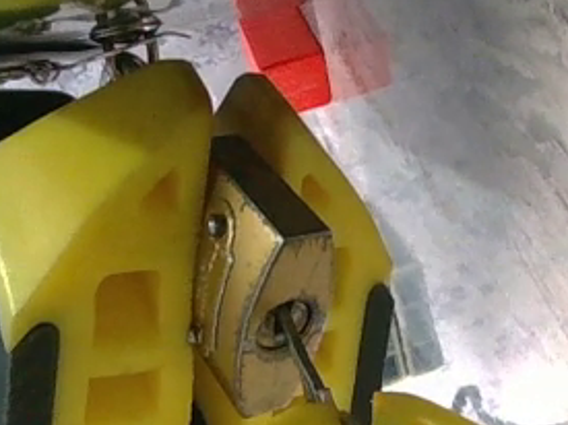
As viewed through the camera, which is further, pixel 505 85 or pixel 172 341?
pixel 505 85

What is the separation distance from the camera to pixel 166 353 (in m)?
0.114

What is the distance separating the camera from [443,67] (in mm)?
191

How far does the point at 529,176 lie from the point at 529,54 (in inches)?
1.13

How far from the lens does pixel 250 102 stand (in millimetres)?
117

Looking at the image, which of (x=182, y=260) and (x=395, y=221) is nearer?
(x=182, y=260)

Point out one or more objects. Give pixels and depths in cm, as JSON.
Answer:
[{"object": "key", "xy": [308, 370], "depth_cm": 10.8}, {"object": "keyhole", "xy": [284, 318], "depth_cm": 10.5}, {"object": "padlock", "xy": [261, 285], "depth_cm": 10.0}]

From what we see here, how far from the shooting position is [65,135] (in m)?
0.114

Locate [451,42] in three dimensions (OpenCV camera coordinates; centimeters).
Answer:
(3.8, -3.9, 18.0)

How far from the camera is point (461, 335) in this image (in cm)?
25.9

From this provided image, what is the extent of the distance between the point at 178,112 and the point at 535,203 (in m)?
0.084

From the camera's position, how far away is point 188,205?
0.108 meters

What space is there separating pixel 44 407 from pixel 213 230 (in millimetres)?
31

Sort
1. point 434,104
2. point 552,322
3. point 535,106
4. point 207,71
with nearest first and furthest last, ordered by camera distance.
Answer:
1. point 535,106
2. point 552,322
3. point 434,104
4. point 207,71

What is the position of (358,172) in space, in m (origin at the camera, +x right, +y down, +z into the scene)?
(0.034, -0.019, 0.364)

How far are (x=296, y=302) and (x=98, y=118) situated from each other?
37 mm

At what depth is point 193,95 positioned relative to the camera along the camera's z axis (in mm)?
108

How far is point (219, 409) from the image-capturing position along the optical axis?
0.123m
